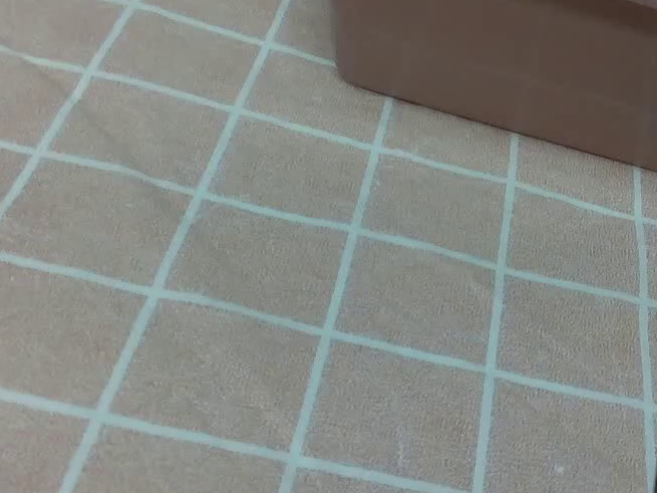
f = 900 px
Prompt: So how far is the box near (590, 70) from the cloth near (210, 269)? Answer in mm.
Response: ~133 millimetres

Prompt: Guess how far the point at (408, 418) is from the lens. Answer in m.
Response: ~0.241 metres

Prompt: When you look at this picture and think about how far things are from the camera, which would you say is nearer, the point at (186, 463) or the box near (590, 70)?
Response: The point at (186, 463)

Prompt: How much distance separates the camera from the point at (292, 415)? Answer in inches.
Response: ~9.3 inches

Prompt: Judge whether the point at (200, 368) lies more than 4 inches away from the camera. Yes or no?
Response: Yes

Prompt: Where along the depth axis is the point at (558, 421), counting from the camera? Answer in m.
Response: ~0.246 metres

